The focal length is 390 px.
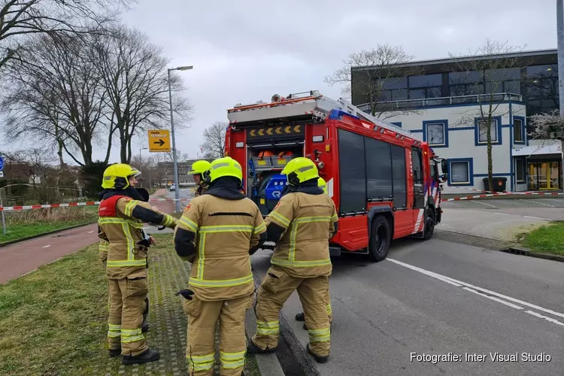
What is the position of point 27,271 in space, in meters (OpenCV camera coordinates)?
(-5.29, 1.74, 8.03)

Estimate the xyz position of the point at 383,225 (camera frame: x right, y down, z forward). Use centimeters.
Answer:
(208, 77, 788)

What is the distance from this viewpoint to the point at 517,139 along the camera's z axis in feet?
100.0

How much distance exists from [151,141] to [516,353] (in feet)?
53.3

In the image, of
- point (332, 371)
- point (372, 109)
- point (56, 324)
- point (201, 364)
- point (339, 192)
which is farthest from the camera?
point (372, 109)

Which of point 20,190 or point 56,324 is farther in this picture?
point 20,190

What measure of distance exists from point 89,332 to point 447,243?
8.86 metres

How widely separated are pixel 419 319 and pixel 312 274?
191 centimetres

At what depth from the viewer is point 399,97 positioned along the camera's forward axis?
33.6 meters

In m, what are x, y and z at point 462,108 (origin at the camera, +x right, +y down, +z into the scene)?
(13.95, -6.14, 29.92)

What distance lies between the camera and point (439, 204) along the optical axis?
38.3ft

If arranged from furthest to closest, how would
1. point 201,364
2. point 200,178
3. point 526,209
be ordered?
point 526,209 → point 200,178 → point 201,364

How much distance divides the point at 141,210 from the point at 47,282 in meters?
4.25

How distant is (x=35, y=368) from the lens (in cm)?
339

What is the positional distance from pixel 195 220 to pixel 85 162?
113 ft

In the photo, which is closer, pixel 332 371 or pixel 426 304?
pixel 332 371

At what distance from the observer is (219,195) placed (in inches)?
114

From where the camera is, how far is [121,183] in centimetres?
364

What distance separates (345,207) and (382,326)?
241cm

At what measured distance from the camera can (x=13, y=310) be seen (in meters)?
5.03

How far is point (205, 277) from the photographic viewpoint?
9.48ft

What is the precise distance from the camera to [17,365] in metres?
3.47
